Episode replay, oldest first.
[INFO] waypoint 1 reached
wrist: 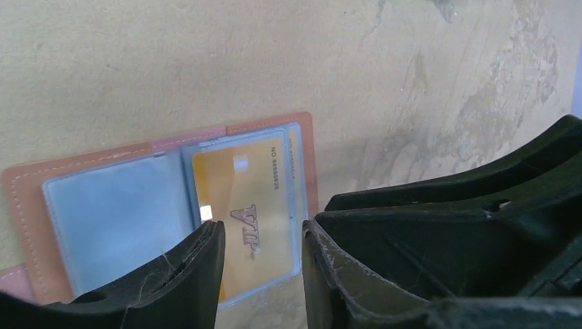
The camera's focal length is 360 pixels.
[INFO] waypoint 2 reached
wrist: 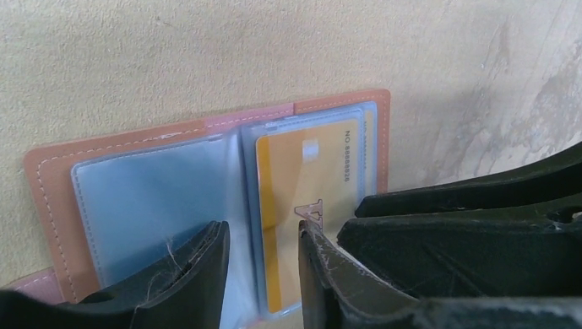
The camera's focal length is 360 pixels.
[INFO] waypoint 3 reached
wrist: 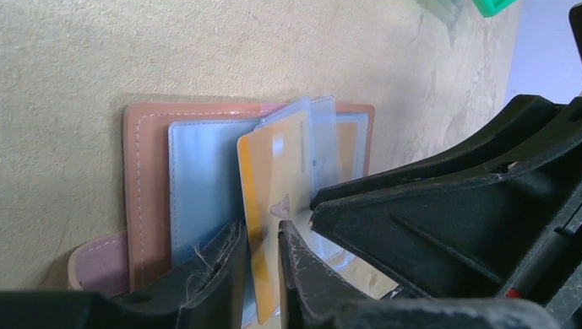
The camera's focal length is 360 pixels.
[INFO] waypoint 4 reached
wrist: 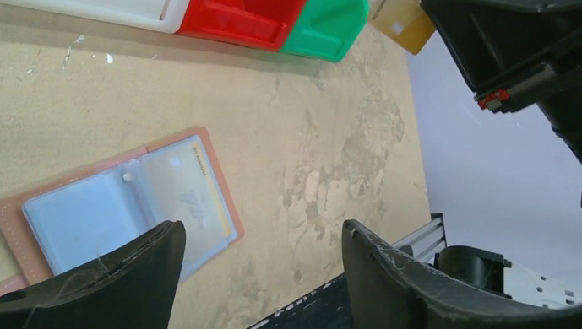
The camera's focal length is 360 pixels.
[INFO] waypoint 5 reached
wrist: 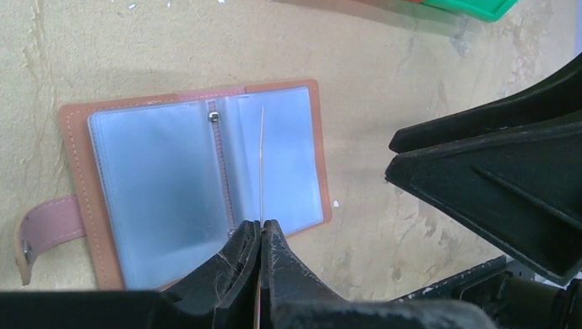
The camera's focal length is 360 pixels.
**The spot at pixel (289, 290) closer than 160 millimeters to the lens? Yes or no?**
yes

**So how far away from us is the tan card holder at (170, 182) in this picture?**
194 millimeters

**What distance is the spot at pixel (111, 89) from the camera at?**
179 millimeters

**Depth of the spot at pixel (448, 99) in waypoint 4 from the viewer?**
717 millimeters

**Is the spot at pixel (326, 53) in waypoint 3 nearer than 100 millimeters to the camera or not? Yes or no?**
no

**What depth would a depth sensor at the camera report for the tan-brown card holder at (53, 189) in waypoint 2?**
112 millimeters

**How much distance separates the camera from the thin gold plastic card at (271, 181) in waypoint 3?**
157 millimeters

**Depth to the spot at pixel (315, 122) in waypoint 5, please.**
259 millimeters

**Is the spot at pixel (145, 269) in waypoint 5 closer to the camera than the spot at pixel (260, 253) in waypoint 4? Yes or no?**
yes

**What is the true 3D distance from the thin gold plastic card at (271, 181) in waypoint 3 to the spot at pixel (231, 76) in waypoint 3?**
47 millimeters

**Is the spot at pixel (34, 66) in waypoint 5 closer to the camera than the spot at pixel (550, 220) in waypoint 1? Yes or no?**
no

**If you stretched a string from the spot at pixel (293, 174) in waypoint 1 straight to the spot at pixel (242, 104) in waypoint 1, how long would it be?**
53 millimeters

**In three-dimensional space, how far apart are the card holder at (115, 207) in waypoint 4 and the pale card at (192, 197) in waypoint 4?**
62 millimeters

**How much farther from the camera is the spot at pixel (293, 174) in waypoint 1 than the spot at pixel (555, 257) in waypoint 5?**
75 millimeters

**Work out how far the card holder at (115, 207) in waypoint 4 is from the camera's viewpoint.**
231 millimeters

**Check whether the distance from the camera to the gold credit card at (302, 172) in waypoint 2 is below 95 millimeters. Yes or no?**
no

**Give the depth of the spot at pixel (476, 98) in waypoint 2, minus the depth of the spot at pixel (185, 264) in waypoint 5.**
45 millimeters

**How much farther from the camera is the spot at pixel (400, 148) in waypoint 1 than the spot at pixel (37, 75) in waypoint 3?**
204 millimeters

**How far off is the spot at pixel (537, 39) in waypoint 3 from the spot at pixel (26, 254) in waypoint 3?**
746 millimeters

